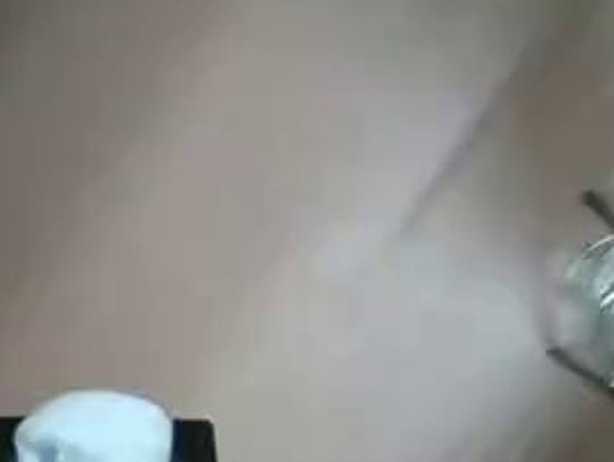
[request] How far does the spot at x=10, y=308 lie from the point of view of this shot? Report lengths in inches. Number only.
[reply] 17.8
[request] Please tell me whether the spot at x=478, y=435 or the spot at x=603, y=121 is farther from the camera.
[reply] spot at x=478, y=435
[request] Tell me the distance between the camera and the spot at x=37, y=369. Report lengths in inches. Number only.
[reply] 18.8
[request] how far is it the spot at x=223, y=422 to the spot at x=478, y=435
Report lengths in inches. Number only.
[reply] 7.0
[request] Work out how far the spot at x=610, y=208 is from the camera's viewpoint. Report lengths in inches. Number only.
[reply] 21.6
